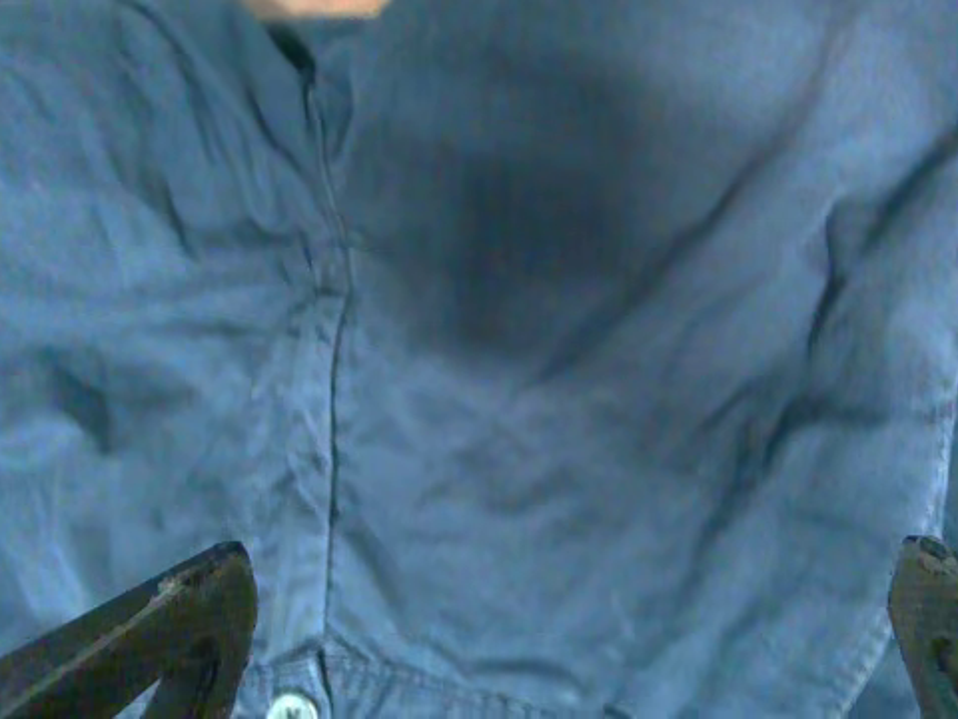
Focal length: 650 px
the cloth near [593, 360] offset left or right of the fingertips: 10 mm right.
forward distance from the gripper tips along the gripper's pointing direction to the cloth near [593, 360]: 169 mm.
